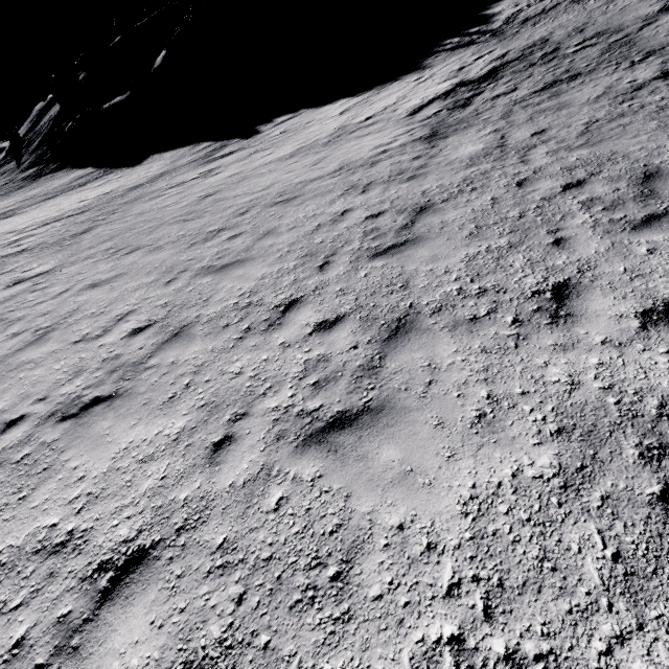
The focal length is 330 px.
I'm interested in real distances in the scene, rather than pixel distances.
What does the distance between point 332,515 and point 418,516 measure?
2.46 feet

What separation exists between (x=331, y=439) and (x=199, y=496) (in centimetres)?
149

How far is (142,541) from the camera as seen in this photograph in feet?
10.6

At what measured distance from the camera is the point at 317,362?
15.4 feet

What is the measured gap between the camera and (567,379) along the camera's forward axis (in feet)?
11.5

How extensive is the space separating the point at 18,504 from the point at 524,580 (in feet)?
17.8

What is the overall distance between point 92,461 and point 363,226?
6.71m

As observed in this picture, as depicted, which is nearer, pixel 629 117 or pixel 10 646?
pixel 10 646

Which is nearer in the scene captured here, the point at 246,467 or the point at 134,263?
the point at 246,467

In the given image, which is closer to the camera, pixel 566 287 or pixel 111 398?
pixel 566 287

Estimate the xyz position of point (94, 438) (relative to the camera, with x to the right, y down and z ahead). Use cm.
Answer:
(-331, 144, 462)

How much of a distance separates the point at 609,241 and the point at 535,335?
2452mm

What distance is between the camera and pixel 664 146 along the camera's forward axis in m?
6.93

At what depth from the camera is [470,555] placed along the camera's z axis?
2.52m

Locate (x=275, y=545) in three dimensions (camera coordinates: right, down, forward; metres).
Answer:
(-0.52, 1.84, 2.92)

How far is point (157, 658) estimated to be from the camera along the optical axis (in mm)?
2490

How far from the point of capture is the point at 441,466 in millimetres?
3109

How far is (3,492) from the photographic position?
14.0 ft

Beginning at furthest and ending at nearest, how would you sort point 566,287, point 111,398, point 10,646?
point 111,398 → point 566,287 → point 10,646

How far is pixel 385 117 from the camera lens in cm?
1666

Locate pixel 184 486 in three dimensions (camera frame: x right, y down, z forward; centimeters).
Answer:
(-162, 164, 360)

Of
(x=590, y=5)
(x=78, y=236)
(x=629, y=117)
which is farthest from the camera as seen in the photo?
(x=590, y=5)

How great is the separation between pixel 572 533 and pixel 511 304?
2934mm
